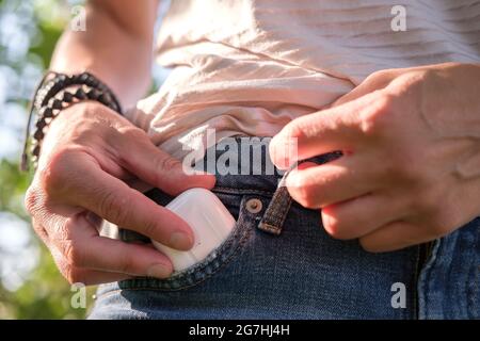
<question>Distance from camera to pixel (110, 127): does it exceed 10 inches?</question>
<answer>yes</answer>
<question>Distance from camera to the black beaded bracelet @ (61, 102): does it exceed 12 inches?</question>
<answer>yes</answer>
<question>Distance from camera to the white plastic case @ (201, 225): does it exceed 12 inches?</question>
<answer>yes</answer>
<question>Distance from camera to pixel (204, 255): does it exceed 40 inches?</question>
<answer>no</answer>
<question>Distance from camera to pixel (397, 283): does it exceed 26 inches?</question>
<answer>no</answer>
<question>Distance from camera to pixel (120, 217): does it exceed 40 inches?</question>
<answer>no</answer>
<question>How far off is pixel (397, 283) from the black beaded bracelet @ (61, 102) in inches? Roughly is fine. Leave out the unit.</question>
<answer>9</answer>
